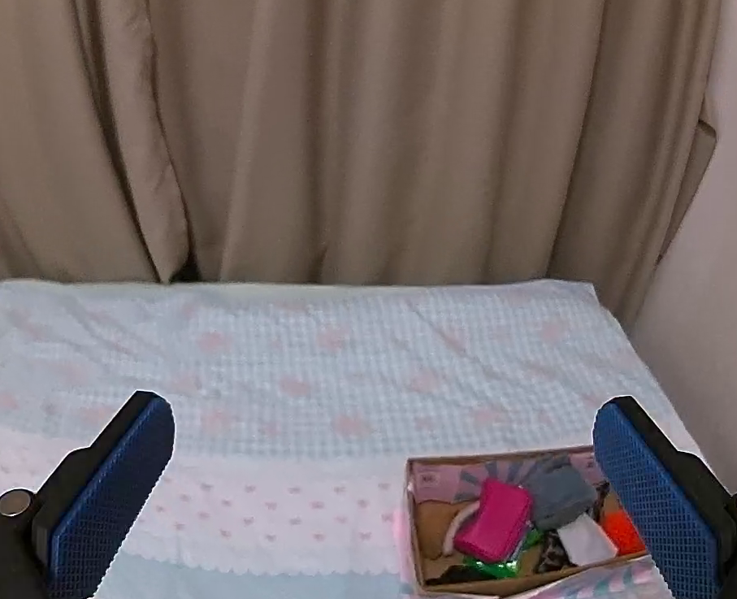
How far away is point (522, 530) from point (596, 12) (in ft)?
2.752

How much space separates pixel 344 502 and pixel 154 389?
13.88 inches

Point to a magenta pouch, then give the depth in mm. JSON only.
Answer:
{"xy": [495, 518], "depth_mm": 529}

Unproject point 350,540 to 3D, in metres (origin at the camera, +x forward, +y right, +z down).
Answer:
(0.585, -0.024, 0.306)

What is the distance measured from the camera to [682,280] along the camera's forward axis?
2.977 ft

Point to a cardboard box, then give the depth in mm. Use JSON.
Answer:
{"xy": [470, 586], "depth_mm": 446}

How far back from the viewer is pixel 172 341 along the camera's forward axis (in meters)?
0.823

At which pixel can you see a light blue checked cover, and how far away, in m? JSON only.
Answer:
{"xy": [264, 375], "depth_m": 0.792}

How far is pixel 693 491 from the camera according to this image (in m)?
0.072

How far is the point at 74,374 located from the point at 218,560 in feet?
1.372

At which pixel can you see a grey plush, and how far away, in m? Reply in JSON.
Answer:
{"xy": [561, 489], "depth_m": 0.539}

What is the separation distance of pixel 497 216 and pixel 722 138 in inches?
19.50

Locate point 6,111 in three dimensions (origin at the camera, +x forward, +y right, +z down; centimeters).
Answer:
(73.2, -70.2, -34.1)

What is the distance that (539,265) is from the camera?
106.5 centimetres

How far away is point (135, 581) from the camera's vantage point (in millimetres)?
497

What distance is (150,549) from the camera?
0.538m

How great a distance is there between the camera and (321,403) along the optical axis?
29.77 inches

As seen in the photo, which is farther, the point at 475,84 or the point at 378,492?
the point at 475,84

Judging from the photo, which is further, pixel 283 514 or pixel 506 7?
pixel 506 7

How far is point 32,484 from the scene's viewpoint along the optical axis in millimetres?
569

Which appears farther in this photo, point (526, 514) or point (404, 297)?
point (404, 297)
